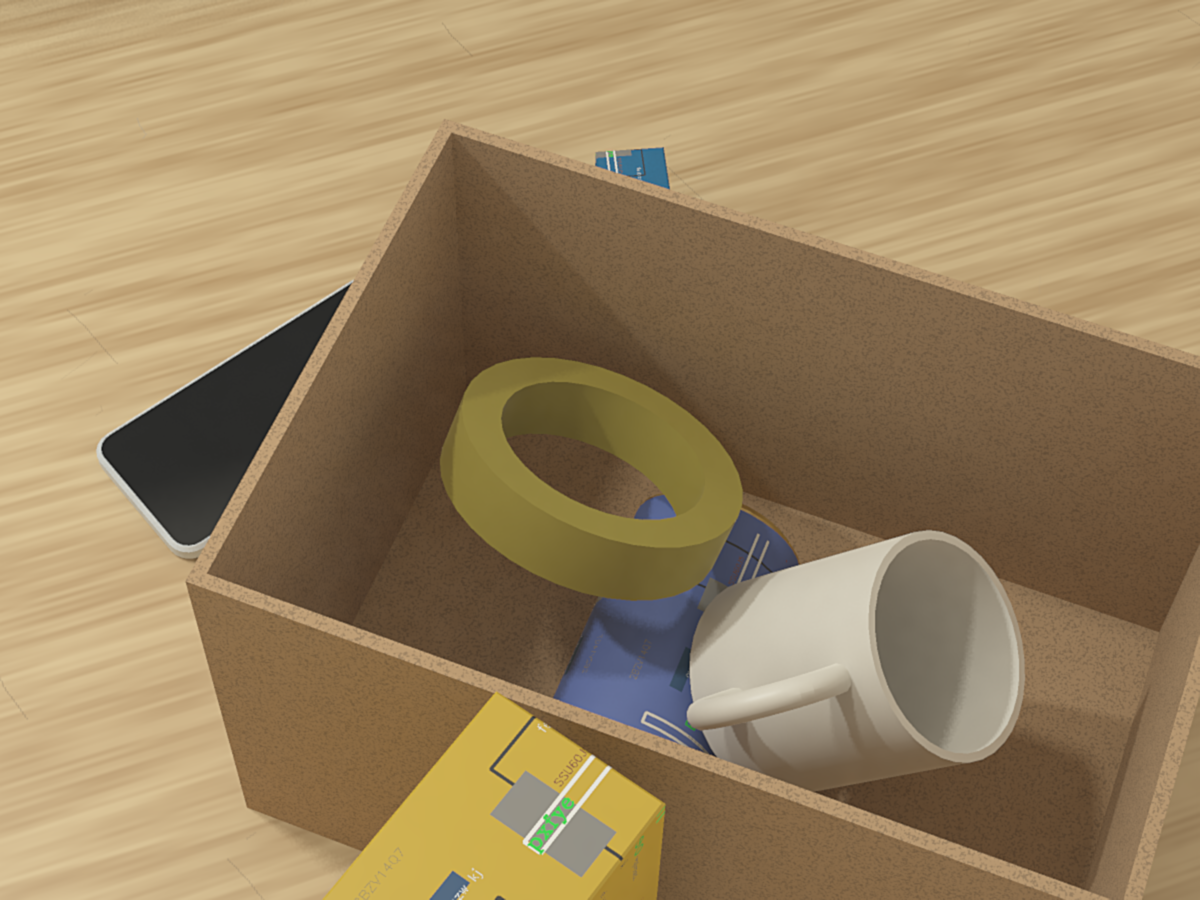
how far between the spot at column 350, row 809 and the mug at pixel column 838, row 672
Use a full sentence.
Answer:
The 3D distance between the spot at column 350, row 809 and the mug at pixel column 838, row 672 comes to 187 millimetres.
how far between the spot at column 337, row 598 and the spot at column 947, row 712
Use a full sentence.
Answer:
The 3D distance between the spot at column 337, row 598 and the spot at column 947, row 712 comes to 228 millimetres.
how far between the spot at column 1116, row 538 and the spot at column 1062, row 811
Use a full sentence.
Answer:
The 3D distance between the spot at column 1116, row 538 and the spot at column 1062, row 811 comes to 103 millimetres.
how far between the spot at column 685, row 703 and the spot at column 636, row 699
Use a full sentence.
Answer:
The 3D distance between the spot at column 685, row 703 and the spot at column 636, row 699 comes to 18 millimetres.
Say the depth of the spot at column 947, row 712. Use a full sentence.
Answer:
The range from the camera to the spot at column 947, row 712 is 821 millimetres.
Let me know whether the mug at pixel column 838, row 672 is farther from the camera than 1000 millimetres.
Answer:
nope
